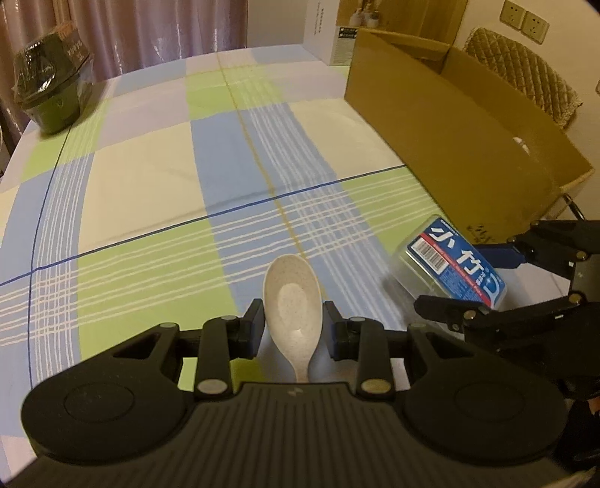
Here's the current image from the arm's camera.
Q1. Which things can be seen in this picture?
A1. A pale spoon, a clear box with a blue and red label, an open cardboard box, a dark-lidded container, a checked tablecloth, a quilted chair back, wall sockets and parts of a black gripper.

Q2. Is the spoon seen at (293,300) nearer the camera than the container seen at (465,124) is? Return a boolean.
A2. true

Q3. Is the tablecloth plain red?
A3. No, it's checked in blue, green and cream.

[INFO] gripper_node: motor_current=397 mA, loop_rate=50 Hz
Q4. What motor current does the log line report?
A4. 397 mA

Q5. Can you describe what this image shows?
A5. A black gripper holds a pale spoon upright over a table with a checked cloth, with an open cardboard box and a labelled clear box to the right.

